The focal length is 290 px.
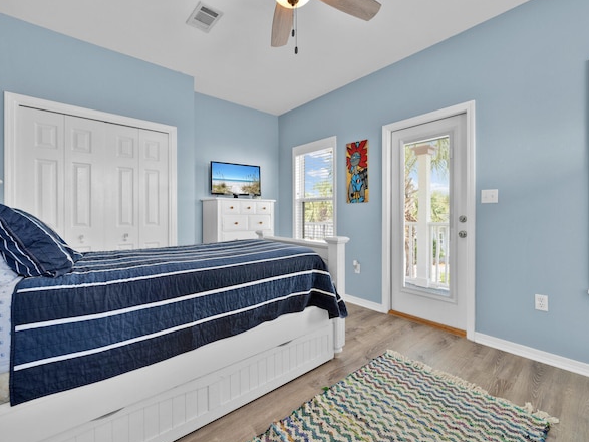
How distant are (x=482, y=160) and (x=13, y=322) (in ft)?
10.1

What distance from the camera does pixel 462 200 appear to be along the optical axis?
2661mm

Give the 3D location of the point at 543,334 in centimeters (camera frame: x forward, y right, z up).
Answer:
(217, 187, -85)

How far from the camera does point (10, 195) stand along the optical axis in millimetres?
2474

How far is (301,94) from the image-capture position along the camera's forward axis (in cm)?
402

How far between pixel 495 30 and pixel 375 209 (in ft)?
6.18

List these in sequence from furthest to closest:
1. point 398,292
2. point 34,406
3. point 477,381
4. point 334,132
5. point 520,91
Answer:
point 334,132
point 398,292
point 520,91
point 477,381
point 34,406

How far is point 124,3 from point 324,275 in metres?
2.62

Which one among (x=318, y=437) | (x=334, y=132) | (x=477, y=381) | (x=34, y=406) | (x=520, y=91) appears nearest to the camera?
(x=34, y=406)

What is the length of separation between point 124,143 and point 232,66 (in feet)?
4.67

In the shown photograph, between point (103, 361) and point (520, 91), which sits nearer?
point (103, 361)

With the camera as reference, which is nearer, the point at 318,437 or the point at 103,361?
the point at 103,361

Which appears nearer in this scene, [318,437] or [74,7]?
[318,437]

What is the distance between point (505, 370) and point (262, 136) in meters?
4.09

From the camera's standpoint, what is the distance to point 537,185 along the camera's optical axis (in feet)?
7.21

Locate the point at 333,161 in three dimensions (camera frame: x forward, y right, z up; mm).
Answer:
(3879, 523, 793)

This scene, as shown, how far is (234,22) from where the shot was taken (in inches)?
99.6

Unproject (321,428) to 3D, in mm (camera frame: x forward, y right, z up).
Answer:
(1470, 138, -1048)

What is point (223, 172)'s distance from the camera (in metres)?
4.18

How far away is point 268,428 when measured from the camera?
1.49 m

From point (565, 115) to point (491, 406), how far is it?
2026mm

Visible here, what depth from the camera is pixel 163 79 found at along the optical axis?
331 centimetres

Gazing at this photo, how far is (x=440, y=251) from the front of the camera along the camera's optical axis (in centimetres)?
286
